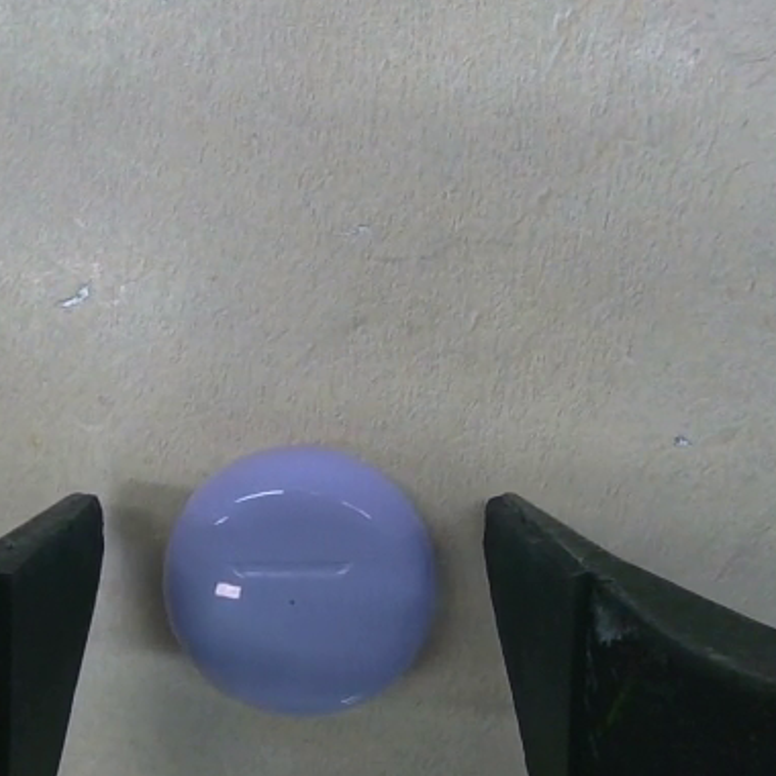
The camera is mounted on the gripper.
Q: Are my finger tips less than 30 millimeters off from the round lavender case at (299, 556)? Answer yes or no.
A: yes
